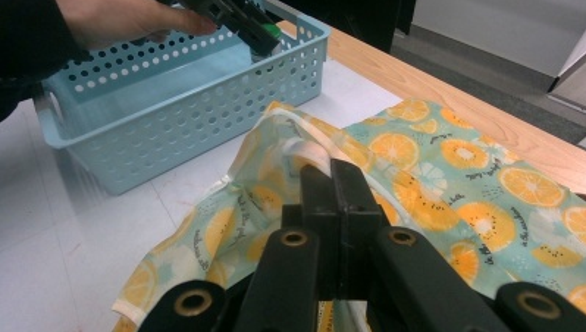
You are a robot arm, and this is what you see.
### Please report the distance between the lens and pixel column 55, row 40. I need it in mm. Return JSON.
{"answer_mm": 276}

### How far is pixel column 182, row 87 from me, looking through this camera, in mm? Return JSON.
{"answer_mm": 444}

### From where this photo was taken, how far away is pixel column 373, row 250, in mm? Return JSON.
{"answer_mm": 73}

